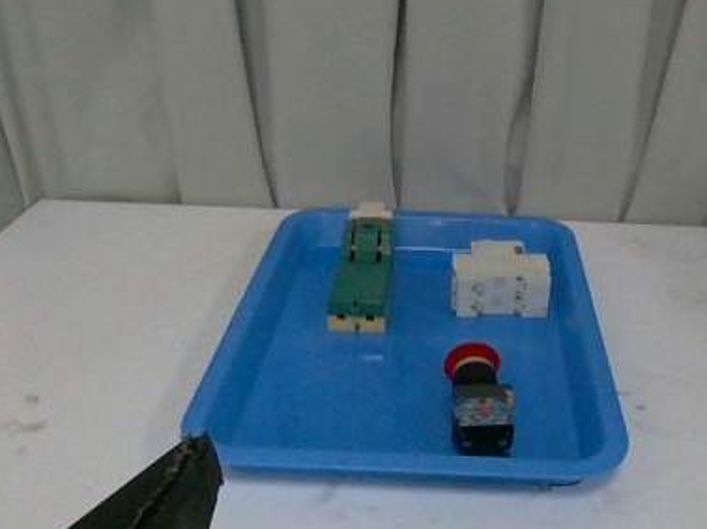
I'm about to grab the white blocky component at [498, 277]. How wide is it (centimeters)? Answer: 8cm
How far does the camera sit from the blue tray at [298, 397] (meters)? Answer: 0.51m
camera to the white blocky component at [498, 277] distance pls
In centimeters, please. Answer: 59cm
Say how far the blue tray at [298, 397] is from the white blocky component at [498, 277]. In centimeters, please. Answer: 18cm
